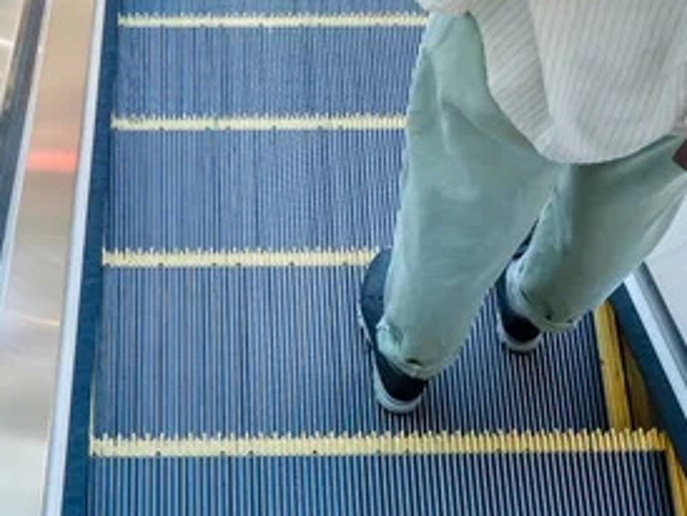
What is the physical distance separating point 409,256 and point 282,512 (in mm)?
563

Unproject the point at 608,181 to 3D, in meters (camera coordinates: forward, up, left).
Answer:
(1.99, 0.11, -0.38)

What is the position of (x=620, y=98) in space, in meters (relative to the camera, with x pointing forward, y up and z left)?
(1.63, 0.19, -0.32)

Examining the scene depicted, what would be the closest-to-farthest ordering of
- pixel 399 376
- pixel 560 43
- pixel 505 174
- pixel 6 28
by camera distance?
pixel 560 43 < pixel 505 174 < pixel 399 376 < pixel 6 28

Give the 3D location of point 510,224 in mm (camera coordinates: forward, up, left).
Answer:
(2014, 50, -241)

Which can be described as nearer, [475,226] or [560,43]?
[560,43]

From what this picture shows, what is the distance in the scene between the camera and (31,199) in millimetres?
2858

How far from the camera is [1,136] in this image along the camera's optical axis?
311cm

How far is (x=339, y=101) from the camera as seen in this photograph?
11.8 feet

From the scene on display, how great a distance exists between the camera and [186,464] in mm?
2485

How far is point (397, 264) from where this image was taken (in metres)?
2.28

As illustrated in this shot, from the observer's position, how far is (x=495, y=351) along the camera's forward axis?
2.76 m

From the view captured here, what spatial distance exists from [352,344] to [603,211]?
86 centimetres

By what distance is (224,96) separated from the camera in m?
3.58

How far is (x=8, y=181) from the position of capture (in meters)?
3.00

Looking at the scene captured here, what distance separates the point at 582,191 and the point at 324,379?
2.73 feet

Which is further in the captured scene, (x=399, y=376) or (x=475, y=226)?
(x=399, y=376)

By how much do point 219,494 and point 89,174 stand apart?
3.01ft

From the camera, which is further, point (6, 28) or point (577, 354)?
point (6, 28)

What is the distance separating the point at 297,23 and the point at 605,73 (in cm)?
229

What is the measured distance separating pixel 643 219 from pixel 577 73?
19.9 inches

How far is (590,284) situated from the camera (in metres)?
2.31

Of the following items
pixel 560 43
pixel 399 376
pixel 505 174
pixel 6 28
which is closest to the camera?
pixel 560 43
